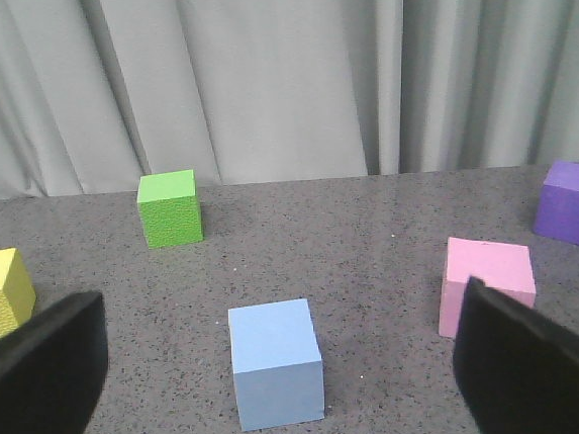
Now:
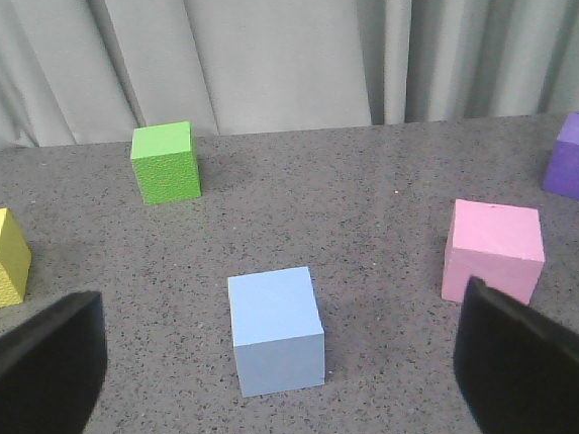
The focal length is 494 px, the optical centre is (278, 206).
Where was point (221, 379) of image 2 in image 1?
[220, 414]
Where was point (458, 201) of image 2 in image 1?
[451, 239]
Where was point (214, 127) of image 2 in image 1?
[217, 178]
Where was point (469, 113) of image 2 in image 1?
[460, 165]
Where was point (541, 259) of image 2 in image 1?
[532, 291]
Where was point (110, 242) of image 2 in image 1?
[113, 283]
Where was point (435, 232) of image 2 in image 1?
[431, 272]
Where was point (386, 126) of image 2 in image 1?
[382, 176]
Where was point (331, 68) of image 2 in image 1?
[328, 122]
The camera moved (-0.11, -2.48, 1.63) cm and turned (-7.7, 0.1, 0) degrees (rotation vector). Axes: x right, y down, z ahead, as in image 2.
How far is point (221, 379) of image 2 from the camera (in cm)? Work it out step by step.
In image 1: (220, 414)
Lens distortion: small
With the camera's turn undone = (220, 414) rotated by (7.7, -0.1, 0) degrees = (222, 340)
Shift in y = 340 - 379 = -39 px
Pixels from centre = 340 - 206 = 134 px
Depth = (focal length * move down - pixels from centre * move ahead) / shift = (494 * (-2.48) - 134 * 1.63) / (-39) = (-1225.12 - 218.42) / (-39) = -1443.54 / (-39) = 37.0 cm
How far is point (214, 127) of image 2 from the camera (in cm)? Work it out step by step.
In image 1: (217, 178)
Lens distortion: small
With the camera's turn undone = (217, 178) rotated by (7.7, -0.1, 0) degrees = (215, 110)
Shift in y = 110 - 127 = -17 px
Pixels from centre = 110 - 206 = -96 px
Depth = (focal length * move down - pixels from centre * move ahead) / shift = (494 * (-2.48) - (-96) * 1.63) / (-17) = (-1225.12 - (-156.48)) / (-17) = -1068.64 / (-17) = 62.9 cm
